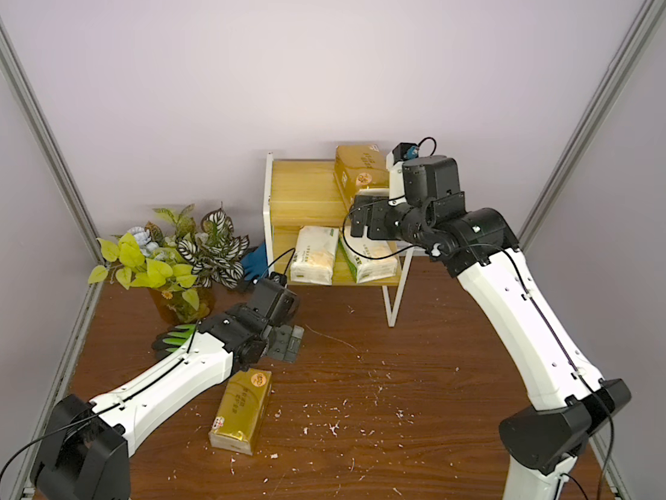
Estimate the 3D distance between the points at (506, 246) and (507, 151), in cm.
63.9
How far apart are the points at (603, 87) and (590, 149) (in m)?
0.135
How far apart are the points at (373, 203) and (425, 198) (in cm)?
11.4
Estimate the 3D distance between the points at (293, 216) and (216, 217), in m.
0.220
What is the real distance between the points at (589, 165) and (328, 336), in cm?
70.5
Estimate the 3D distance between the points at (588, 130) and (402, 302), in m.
0.544
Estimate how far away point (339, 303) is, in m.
1.124
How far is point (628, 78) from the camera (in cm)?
86.1
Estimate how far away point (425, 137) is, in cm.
63.9
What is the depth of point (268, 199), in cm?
82.8
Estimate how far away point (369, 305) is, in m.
1.120
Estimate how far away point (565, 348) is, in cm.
47.8
